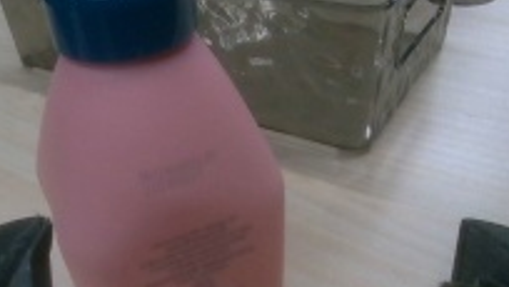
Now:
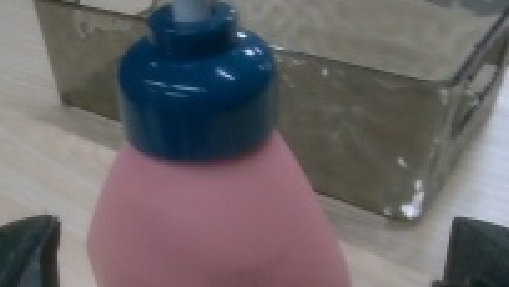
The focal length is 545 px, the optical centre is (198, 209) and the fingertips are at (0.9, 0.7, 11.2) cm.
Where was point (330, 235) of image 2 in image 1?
[257, 137]
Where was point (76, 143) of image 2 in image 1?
[37, 101]
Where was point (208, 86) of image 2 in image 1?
out of view
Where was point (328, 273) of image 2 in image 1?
[257, 170]
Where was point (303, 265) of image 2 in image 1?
[230, 162]
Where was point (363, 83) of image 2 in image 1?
[302, 15]
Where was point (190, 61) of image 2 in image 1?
out of view
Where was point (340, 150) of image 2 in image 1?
[287, 87]
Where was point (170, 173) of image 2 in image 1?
[97, 76]
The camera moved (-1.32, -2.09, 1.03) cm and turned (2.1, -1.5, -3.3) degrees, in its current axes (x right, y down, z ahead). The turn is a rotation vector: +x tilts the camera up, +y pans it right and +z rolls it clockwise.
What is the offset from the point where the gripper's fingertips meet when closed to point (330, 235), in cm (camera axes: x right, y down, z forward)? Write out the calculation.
Same point in image 1: (257, 137)
Lens distortion: small
Corrected for the turn = (257, 137) rotated by (-2.1, 1.5, 3.3) degrees = (275, 161)
Shift in y = 161 − 235 = -74 px
Pixels from centre = 161 − 209 = -48 px
Depth = (focal length × move down − pixels from centre × move ahead) ÷ shift = (545 × (-2.09) − (-48) × 1.03) ÷ (-74) = (-1139.05 − (-49.44)) ÷ (-74) = -1089.61 ÷ (-74) = 14.7 cm
Right of the camera = (x − centre x) × depth ÷ focal length = (330 − 198) × 14.7 ÷ 545 = 3.6 cm
Down from the camera = (y − centre y) × depth ÷ focal length = (235 − 209) × 14.7 ÷ 545 = 0.7 cm
Offset = (right, down, depth) − fingertips = (3.6, 0.7, 14.7) − (0.9, 0.7, 11.2) = (2.7, 0.0, 3.5) cm
Is that point where the fingertips would close? no
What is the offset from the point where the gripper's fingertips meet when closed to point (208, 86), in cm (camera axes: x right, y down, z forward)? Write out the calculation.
Same point in image 1: out of view, so can't triangulate
Depth ≈ 11.4 cm
Right of the camera = (x − centre x) × depth ÷ focal length = (208 − 198) × 11.4 ÷ 545 = 0.2 cm
Down from the camera = (y − centre y) × depth ÷ focal length = (86 − 209) × 11.4 ÷ 545 = -2.6 cm
Offset = (right, down, depth) − fingertips = (0.2, -2.6, 11.4) − (0.9, 0.7, 11.2) = (-0.7, -3.3, 0.2) cm
Is that point where the fingertips would close? no
